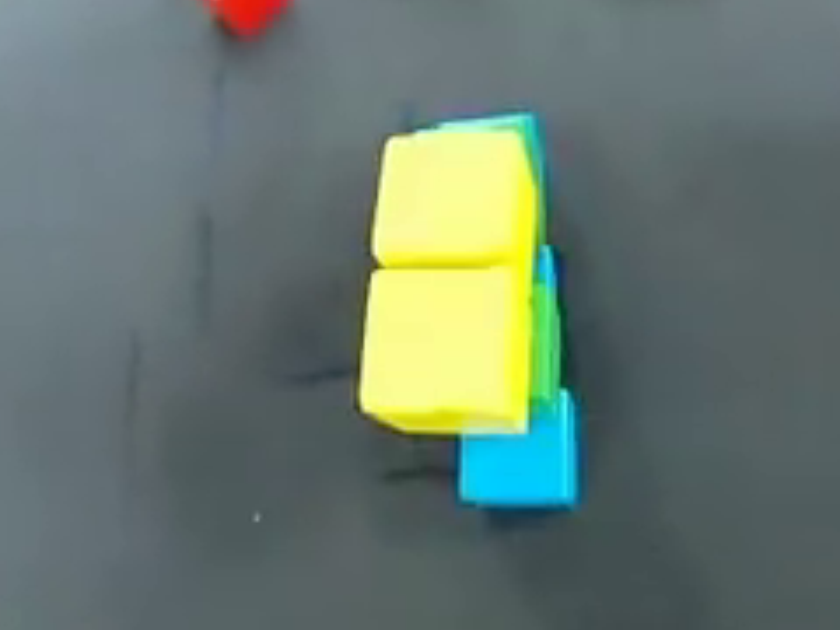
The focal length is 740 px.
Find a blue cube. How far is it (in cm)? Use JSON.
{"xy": [509, 470], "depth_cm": 19.8}
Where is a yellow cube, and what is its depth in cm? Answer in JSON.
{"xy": [446, 330], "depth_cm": 14.7}
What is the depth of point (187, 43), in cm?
28.7
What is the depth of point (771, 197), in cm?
23.5
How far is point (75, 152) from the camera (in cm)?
28.4
